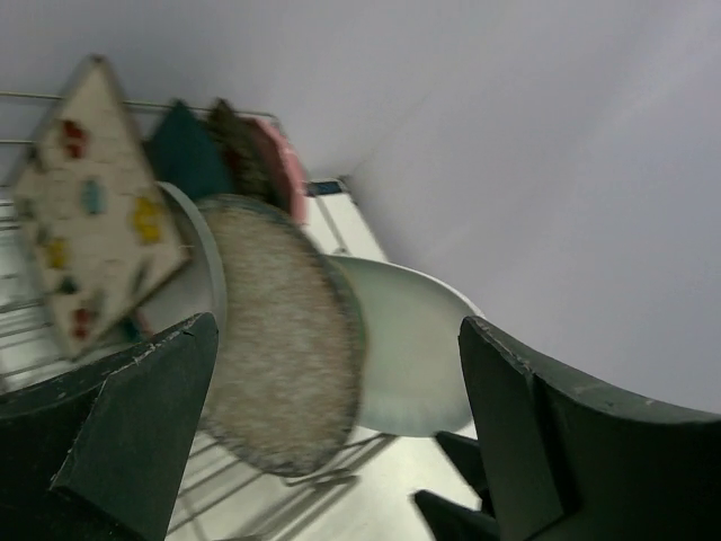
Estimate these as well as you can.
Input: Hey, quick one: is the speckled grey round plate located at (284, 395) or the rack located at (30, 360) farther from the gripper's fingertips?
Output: the rack
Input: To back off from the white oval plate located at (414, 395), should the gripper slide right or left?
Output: left
